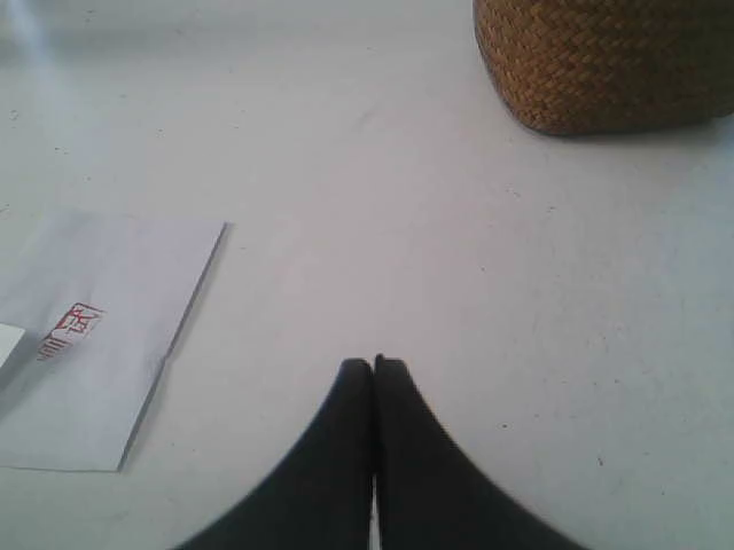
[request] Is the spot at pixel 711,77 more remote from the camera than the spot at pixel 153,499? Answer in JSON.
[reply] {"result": true}
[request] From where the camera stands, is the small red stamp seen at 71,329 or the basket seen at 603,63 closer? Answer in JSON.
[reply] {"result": "small red stamp"}
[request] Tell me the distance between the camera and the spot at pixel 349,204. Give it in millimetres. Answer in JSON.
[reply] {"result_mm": 354}
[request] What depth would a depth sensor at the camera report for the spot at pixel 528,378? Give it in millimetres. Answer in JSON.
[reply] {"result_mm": 264}
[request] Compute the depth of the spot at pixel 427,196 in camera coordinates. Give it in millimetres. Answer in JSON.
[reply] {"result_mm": 360}
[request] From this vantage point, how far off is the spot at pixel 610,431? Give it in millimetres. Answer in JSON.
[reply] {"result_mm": 246}
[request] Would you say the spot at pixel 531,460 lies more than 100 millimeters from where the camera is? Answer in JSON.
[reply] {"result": true}
